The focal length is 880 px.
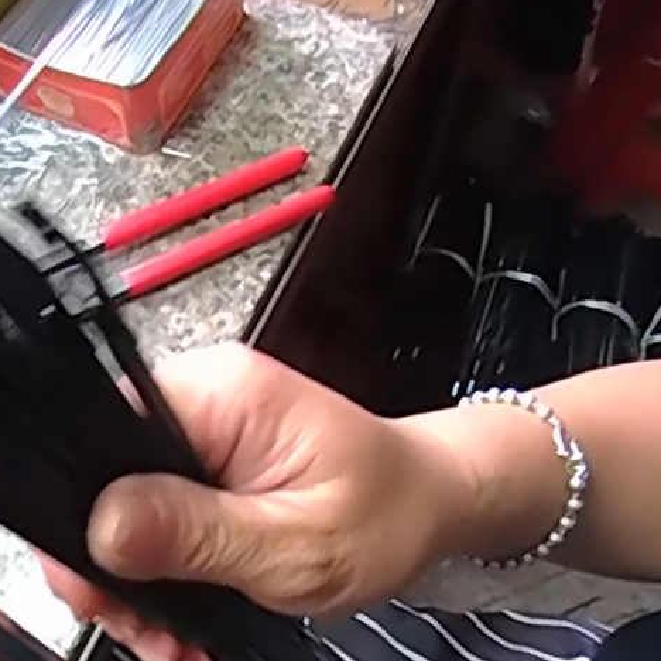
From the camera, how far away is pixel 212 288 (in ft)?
1.30

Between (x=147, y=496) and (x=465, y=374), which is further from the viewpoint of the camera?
(x=465, y=374)

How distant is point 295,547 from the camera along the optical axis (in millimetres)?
192

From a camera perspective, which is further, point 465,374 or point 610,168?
point 610,168

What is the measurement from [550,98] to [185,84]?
3.735ft

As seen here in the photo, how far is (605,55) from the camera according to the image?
1376 mm

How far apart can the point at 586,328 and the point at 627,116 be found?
21.39 inches

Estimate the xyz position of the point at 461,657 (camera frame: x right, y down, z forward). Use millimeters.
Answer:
(68, 171, 474)

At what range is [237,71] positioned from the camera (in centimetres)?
45.6

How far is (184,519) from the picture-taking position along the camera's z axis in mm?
176

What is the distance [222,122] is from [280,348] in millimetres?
594

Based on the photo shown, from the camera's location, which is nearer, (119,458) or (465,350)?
(119,458)

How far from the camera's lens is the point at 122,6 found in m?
0.44

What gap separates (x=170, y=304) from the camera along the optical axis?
0.39 metres

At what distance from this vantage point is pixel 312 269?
40.82 inches

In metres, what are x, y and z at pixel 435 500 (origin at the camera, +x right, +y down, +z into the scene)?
(0.026, 0.042, 0.223)

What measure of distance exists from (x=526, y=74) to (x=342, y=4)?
3.148 feet

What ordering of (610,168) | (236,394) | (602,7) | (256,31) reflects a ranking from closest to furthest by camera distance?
(236,394)
(256,31)
(602,7)
(610,168)

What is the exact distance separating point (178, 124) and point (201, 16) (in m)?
0.06

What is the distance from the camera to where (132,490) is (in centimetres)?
16.6

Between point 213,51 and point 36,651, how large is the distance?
1.094 ft

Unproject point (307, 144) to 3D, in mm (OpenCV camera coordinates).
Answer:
(-12, -94, 439)

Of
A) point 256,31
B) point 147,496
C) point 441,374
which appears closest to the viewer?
point 147,496
